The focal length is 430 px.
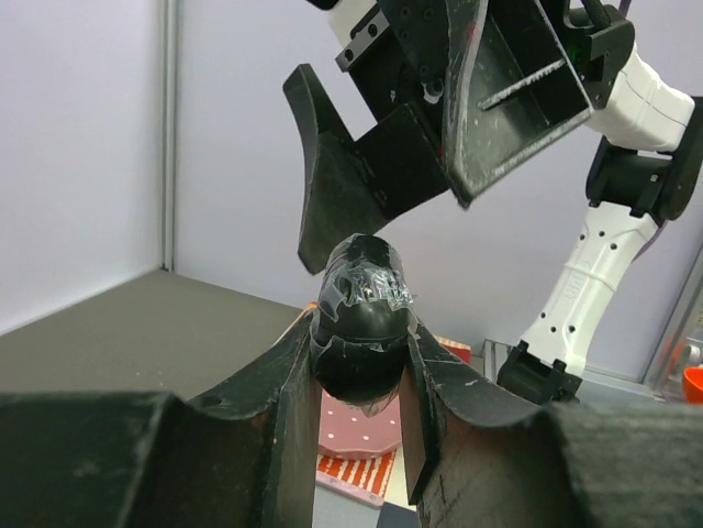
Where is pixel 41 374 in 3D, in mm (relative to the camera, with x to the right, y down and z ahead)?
(-422, 146, 566)

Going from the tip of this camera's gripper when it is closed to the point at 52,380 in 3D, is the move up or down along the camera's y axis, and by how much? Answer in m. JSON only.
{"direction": "down", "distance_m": 0.133}

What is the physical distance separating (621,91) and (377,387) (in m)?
0.384

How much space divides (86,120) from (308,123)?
0.678 metres

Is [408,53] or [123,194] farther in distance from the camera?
[123,194]

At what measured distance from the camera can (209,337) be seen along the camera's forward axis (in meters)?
0.715

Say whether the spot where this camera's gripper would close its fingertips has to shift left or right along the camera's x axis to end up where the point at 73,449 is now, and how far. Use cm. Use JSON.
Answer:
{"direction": "left", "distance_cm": 2.2}

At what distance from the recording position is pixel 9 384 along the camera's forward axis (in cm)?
54.2

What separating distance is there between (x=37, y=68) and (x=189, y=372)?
19.74 inches

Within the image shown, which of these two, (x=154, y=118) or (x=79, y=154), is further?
(x=154, y=118)

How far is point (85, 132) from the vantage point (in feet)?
2.381

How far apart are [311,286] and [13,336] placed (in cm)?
50.6

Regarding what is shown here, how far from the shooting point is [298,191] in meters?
0.866

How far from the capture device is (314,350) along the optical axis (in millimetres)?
108

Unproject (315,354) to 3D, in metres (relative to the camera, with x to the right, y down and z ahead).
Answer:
(-0.010, 0.022, 0.107)

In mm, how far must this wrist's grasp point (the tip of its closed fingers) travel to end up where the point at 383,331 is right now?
45

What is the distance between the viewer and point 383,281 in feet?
0.354

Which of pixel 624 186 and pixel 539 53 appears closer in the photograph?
pixel 539 53

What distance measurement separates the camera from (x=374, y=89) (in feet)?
0.779

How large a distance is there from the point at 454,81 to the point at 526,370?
431 millimetres

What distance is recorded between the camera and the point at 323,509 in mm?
58

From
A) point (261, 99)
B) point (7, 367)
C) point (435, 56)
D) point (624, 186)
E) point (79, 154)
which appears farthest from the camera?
point (261, 99)

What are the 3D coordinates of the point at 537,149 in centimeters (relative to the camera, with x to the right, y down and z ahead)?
(6.4, -4.1, 15.1)

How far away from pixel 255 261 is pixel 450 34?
827 mm

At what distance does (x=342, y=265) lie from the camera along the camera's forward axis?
0.116m

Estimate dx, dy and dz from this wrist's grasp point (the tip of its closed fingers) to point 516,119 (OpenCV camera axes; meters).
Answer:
(0.058, -0.072, 0.007)

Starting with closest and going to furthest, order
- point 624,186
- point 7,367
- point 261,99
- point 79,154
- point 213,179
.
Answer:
point 624,186 → point 7,367 → point 79,154 → point 261,99 → point 213,179
